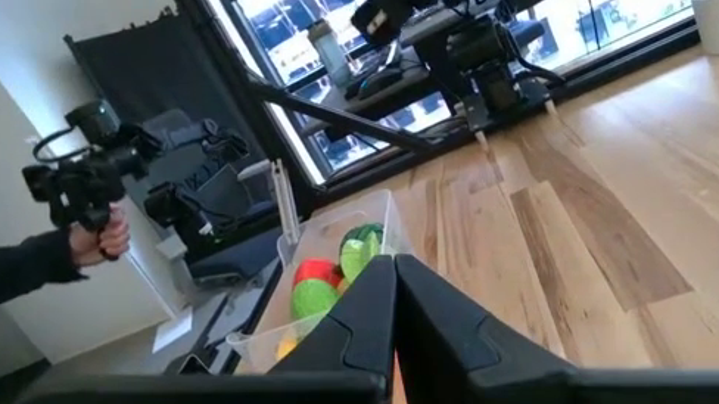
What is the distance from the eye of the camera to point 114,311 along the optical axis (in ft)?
11.62

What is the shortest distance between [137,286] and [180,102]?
60.93 inches

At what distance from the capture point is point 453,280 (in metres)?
0.46

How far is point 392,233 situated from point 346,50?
1422 mm

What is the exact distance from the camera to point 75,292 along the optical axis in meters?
3.45

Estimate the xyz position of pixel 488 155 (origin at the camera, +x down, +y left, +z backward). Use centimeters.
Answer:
(-6.6, -18.2, -68.1)

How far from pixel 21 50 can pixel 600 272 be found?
2.98 metres

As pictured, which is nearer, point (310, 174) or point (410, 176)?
point (410, 176)

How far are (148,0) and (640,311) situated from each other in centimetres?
331.0

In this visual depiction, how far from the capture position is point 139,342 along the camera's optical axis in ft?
11.12

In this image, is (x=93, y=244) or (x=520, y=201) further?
(x=93, y=244)

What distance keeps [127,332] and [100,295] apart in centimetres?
36.4

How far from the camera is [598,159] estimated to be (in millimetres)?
525

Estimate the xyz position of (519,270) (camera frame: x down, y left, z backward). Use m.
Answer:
(0.061, -0.142, -0.429)

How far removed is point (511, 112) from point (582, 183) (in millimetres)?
252

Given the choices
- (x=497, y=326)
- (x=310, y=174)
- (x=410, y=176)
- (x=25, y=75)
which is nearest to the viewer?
(x=497, y=326)

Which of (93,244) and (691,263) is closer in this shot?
(691,263)

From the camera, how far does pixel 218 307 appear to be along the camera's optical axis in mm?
3216

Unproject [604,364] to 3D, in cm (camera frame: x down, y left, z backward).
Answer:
(10.5, -15.8, -31.1)

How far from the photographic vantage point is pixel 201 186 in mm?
885

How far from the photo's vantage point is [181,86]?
8.952 feet

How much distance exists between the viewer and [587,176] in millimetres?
506

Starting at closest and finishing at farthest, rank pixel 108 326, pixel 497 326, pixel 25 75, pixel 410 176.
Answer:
1. pixel 497 326
2. pixel 410 176
3. pixel 25 75
4. pixel 108 326
